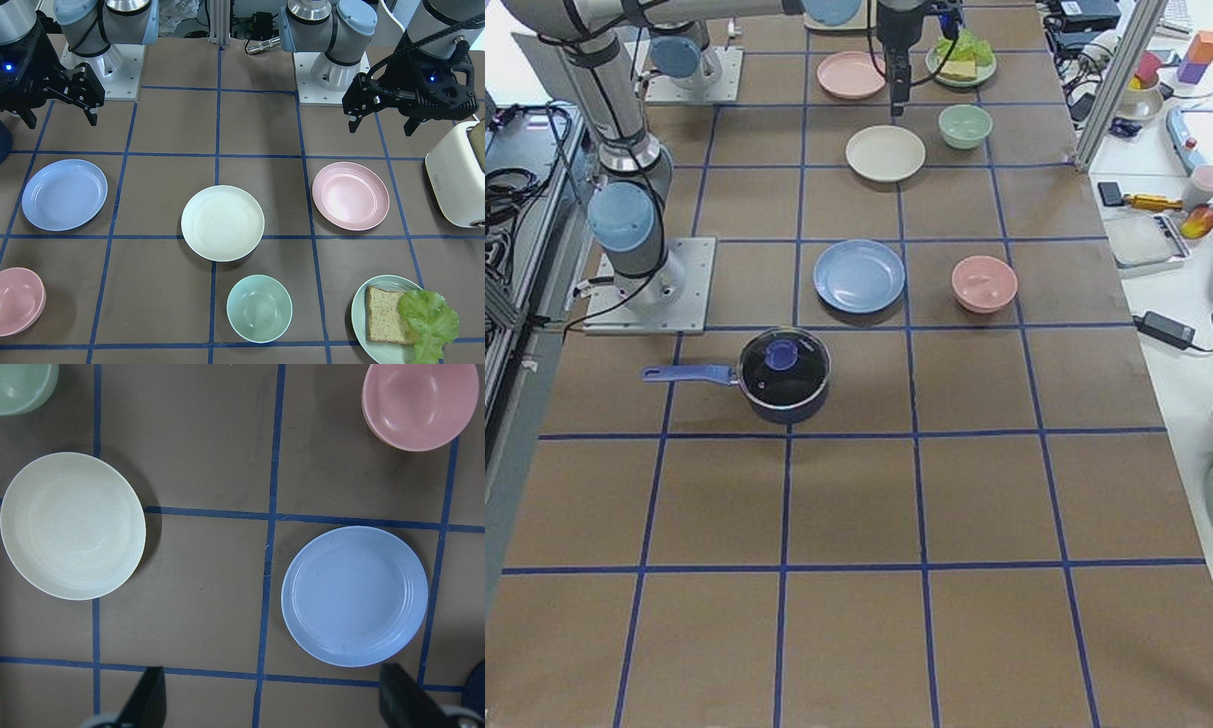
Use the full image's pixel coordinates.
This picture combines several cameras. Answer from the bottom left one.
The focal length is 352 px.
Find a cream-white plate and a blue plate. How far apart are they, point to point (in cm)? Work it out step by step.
Cream-white plate: at (74, 525), depth ≈ 48.7 cm
Blue plate: at (355, 595), depth ≈ 50.1 cm
Gap in the image plane ≈ 40.7 cm
Depth gap = 50.1 - 48.7 = 1.4 cm
Total distance = √(gap in the image plane² + depth gap²) = √(40.7² + 1.4²) = 40.7 cm
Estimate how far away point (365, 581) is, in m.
0.498
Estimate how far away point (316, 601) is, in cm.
50.2
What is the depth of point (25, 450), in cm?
48.3
